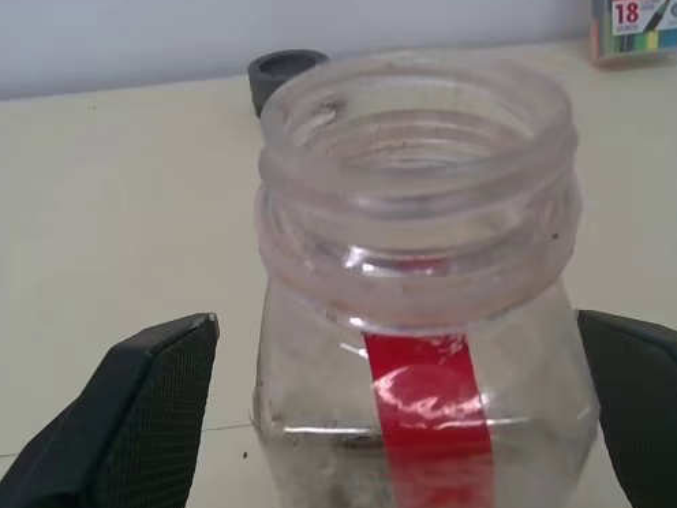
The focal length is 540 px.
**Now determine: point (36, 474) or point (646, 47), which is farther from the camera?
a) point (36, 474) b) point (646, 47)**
b) point (646, 47)

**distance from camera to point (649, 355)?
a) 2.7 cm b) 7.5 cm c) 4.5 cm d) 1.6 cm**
b) 7.5 cm

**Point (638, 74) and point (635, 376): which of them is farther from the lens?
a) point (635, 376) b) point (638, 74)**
b) point (638, 74)

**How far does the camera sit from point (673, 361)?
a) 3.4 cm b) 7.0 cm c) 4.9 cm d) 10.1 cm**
b) 7.0 cm

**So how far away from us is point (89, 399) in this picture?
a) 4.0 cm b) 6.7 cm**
b) 6.7 cm

